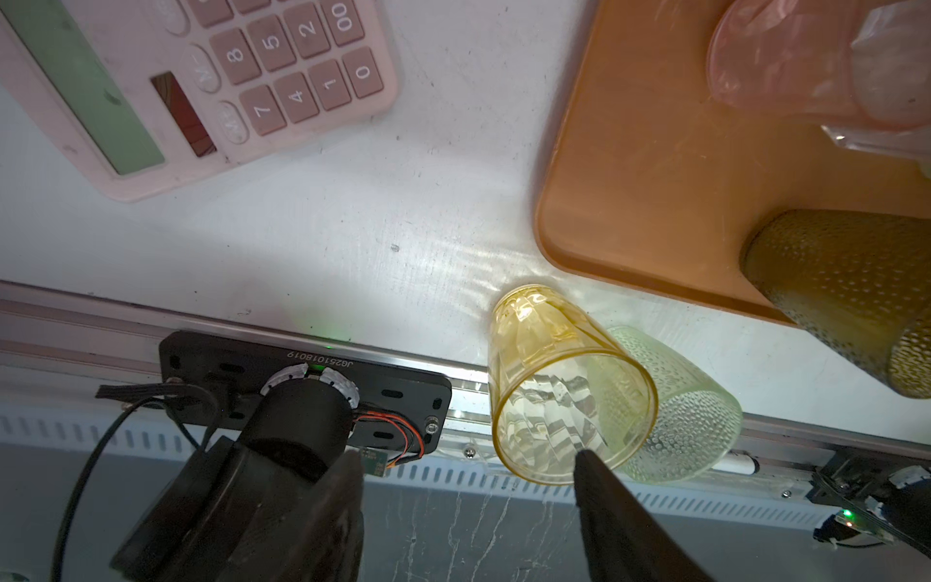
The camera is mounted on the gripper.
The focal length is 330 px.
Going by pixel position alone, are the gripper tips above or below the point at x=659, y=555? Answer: above
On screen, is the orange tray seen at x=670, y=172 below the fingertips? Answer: no
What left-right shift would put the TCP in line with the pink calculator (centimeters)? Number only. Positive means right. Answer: -13.4
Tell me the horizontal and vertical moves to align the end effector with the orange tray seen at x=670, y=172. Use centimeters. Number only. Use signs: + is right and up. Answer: [+12.9, +5.6]
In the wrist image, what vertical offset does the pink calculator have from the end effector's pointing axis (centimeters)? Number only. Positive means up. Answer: +9.6
